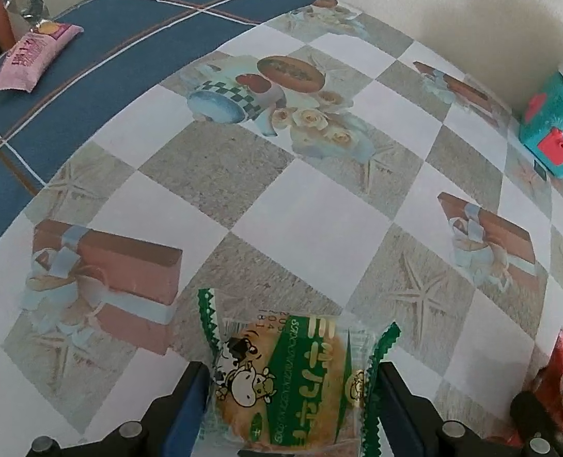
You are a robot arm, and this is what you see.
nearer to lens (the surface at (x=495, y=335) / the surface at (x=108, y=304)) ... The surface at (x=108, y=304)
the surface at (x=225, y=312) compared to the surface at (x=378, y=415), nearer ... The surface at (x=378, y=415)
depth order the surface at (x=501, y=88) vs the surface at (x=77, y=340) - farther ... The surface at (x=501, y=88)
Distance (the surface at (x=225, y=312), the surface at (x=495, y=335)) ... 154 mm
depth reading for the surface at (x=137, y=338) ... 122 mm
